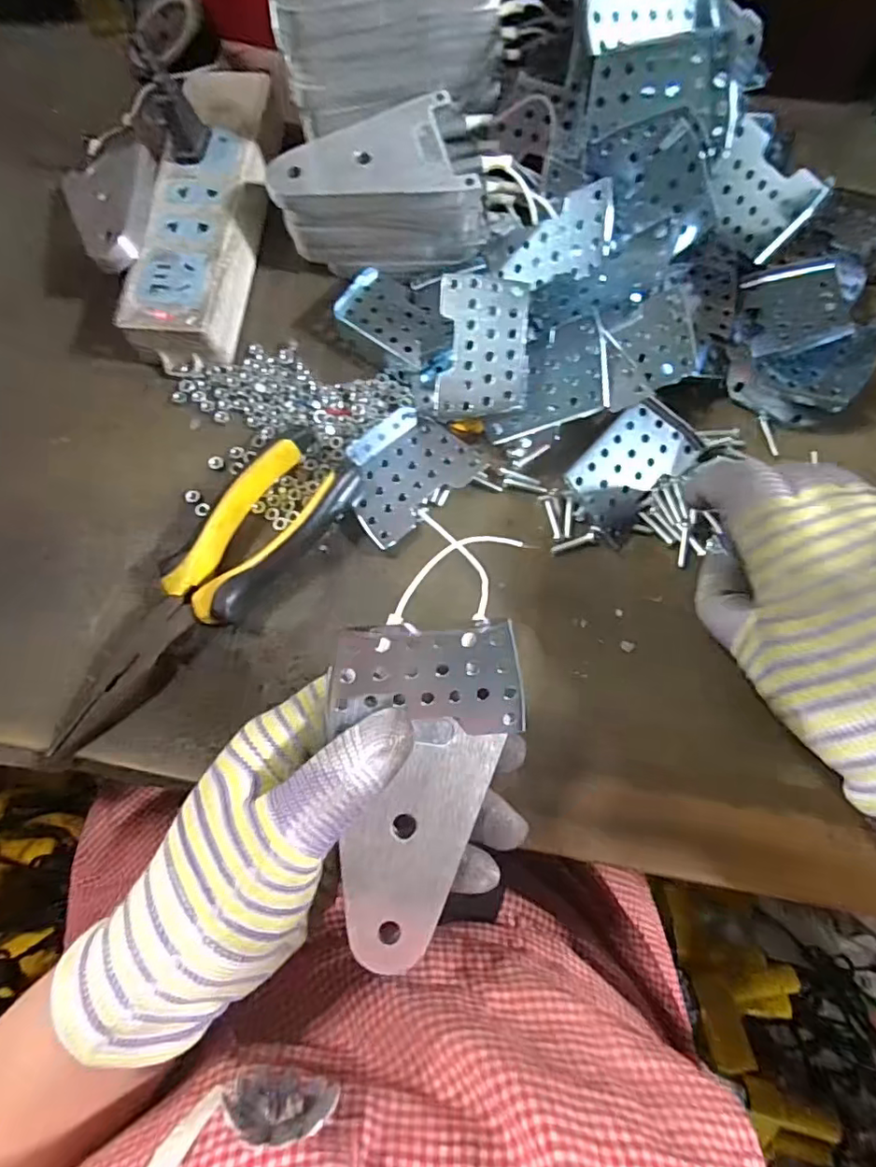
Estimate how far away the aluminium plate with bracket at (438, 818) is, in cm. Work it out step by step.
Endpoints: (395, 625), (402, 975)
Real size ≈ 12.5 cm
Size in the image = √((402 - 395)² + (975 - 625)²) = 350 px
Focal length ≈ 570 px
Depth = focal length · real size / size in the image = 570 · 12.5 / 350 = 20.4 cm
